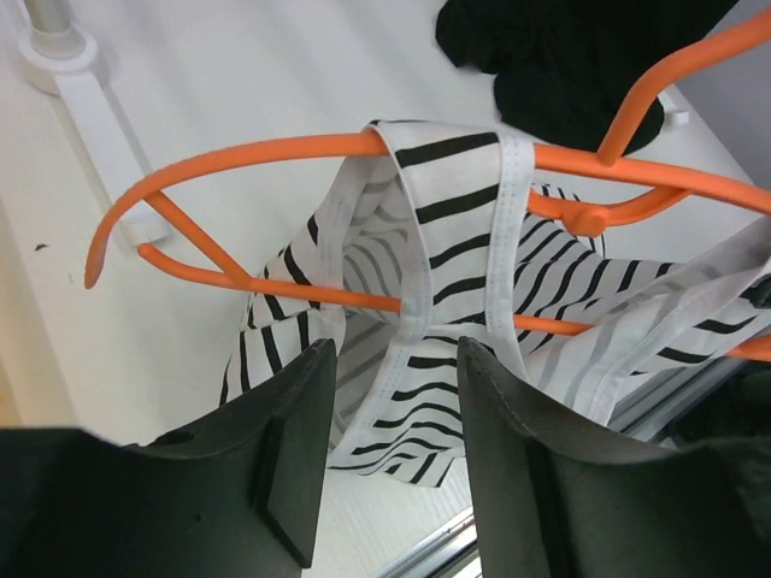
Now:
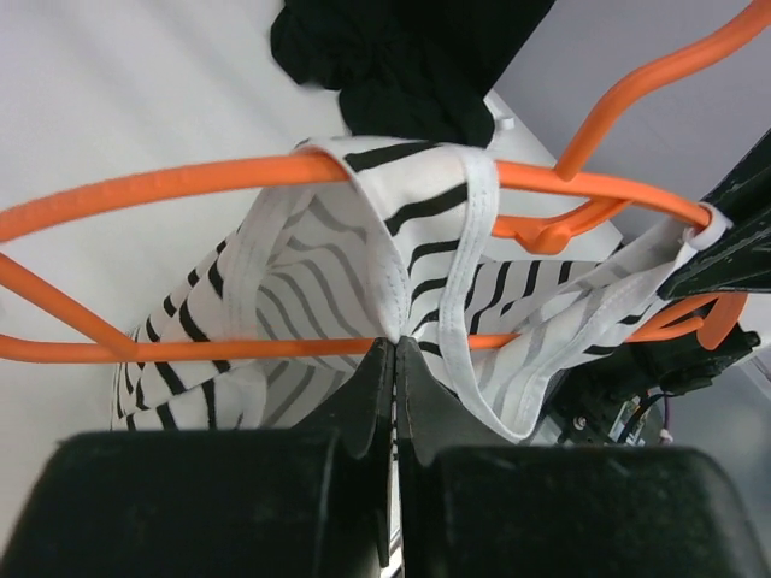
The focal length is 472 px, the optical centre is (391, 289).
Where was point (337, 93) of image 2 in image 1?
[494, 76]
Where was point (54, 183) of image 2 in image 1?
[238, 141]
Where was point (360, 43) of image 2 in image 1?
[524, 28]
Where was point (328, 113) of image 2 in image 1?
[481, 96]
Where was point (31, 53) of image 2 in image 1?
[238, 36]
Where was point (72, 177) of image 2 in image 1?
[252, 138]
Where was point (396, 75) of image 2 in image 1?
[558, 60]
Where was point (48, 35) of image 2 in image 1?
[253, 21]
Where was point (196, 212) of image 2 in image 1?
hidden
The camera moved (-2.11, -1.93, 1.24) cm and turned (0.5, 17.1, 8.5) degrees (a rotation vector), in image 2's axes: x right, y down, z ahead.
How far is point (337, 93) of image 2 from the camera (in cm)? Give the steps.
Match in image 1: (494, 76)
Lens distortion: small
With the camera's turn undone = (494, 76) rotated by (-0.5, -17.1, -8.5) degrees = (320, 81)
Parallax in x = 320 - 337 = -17 px
Pixels from centre = 320 - 391 = -71 px
Depth = (focal length * move right - pixels from centre * move ahead) / parallax = (472 * (-2.11) - (-71) * 1.24) / (-17) = (-995.92 - (-88.04)) / (-17) = -907.88 / (-17) = 53.4 cm
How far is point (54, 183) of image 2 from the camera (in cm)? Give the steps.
Match in image 1: (238, 141)
Lens distortion: small
With the camera's turn undone = (238, 141) rotated by (-0.5, -17.1, -8.5) degrees = (36, 161)
Parallax in y = 161 - 183 = -22 px
Pixels from centre = 161 - 289 = -128 px
Depth = (focal length * move down - pixels from centre * move ahead) / parallax = (472 * (-1.93) - (-128) * 1.24) / (-22) = (-910.96 - (-158.72)) / (-22) = -752.24 / (-22) = 34.2 cm
